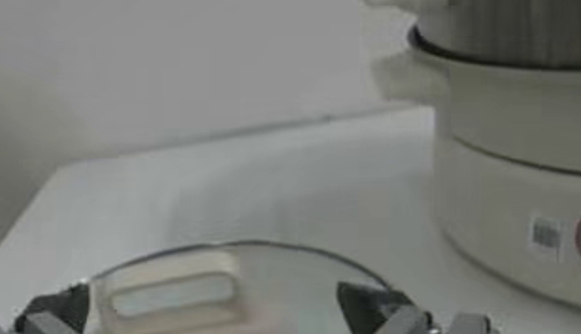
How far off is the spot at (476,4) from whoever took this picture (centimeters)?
36.3
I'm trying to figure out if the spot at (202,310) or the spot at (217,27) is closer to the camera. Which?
spot at (202,310)
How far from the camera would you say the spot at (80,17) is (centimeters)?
71.2
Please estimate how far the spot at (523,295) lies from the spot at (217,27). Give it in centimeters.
46.0
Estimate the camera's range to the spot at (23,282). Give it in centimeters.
49.6
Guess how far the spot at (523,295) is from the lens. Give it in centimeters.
41.1
